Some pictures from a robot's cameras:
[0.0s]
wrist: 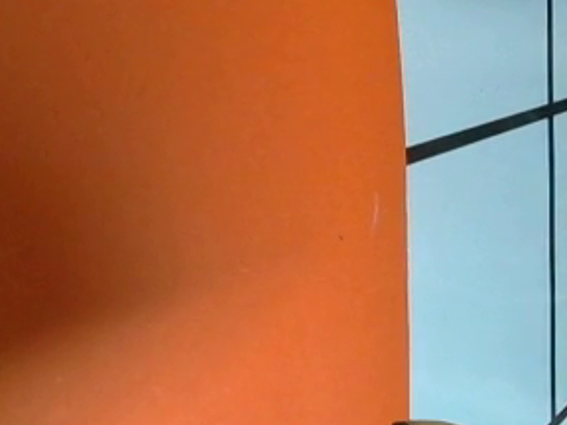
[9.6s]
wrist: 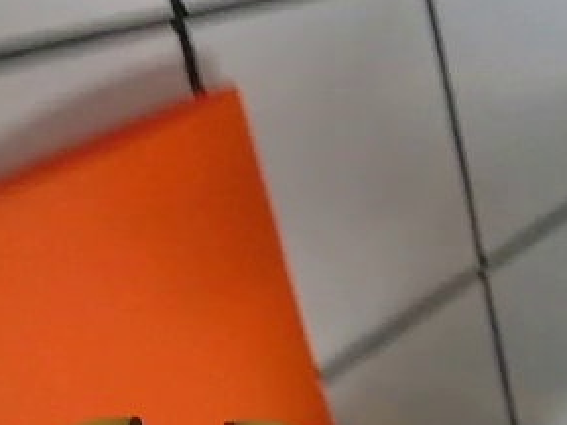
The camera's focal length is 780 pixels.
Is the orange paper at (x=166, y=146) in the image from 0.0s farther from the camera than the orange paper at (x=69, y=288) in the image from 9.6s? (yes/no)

No.

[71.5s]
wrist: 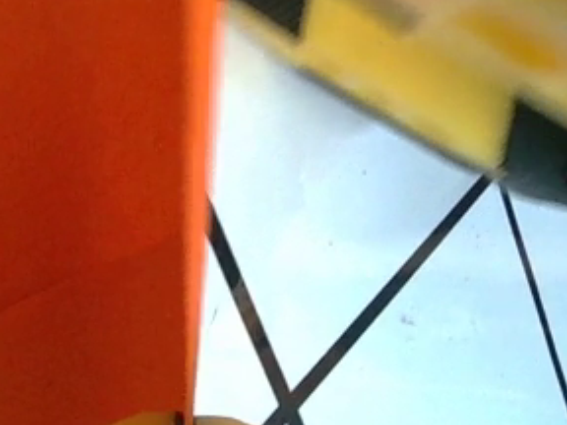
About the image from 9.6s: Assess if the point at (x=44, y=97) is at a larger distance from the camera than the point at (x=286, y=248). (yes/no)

No.

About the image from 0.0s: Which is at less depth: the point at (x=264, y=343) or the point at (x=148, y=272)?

The point at (x=148, y=272).

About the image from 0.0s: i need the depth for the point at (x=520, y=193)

About 22.8 centimetres.

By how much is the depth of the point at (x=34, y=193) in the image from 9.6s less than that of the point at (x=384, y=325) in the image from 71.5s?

2.3 centimetres.

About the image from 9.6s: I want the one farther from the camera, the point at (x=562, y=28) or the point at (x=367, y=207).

The point at (x=562, y=28).

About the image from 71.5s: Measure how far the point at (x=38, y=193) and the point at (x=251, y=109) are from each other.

About 5.0 centimetres.

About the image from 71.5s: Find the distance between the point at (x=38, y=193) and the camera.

About 10.5 centimetres.

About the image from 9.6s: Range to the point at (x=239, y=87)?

About 19.2 centimetres.

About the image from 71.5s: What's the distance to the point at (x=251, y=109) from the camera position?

About 14.3 centimetres.

